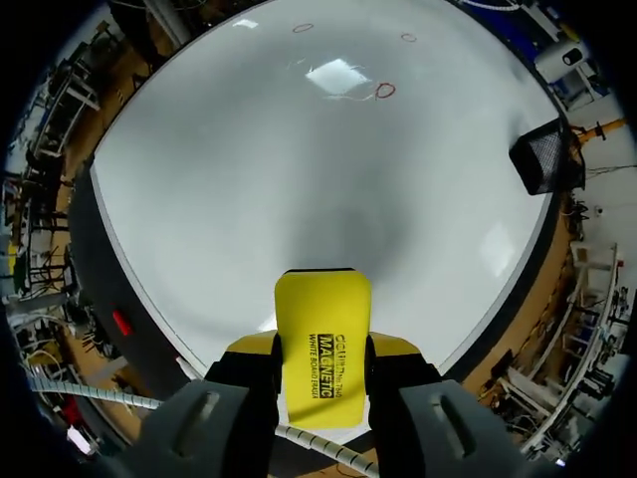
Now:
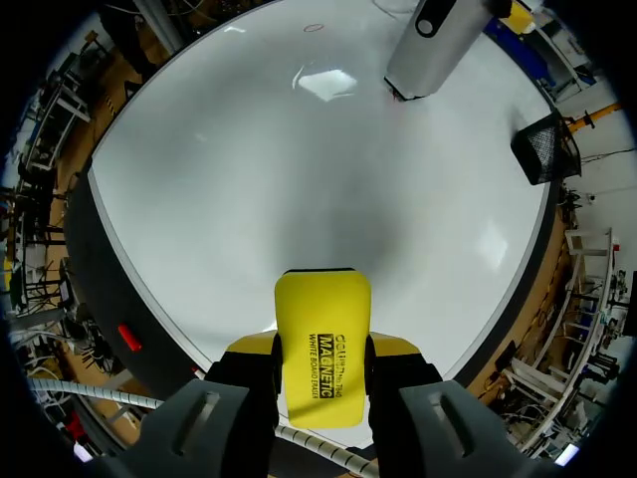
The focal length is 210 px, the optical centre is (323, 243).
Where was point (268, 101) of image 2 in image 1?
[273, 96]
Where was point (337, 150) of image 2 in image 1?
[338, 148]
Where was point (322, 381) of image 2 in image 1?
moved
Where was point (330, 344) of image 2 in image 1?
moved
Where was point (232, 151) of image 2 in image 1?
[236, 145]
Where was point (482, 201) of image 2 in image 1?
[486, 206]
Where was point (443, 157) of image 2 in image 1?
[448, 159]
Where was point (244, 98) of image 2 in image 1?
[250, 92]
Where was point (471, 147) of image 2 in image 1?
[479, 150]
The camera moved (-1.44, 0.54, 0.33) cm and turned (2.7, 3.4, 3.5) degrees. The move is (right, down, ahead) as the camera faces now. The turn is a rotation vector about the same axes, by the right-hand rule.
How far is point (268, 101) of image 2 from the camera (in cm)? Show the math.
In image 1: (273, 96)
Lens distortion: too large to triangulate
Depth ≈ 16.9 cm
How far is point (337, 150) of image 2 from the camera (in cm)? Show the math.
In image 1: (338, 148)
Lens distortion: too large to triangulate
Depth ≈ 17.1 cm
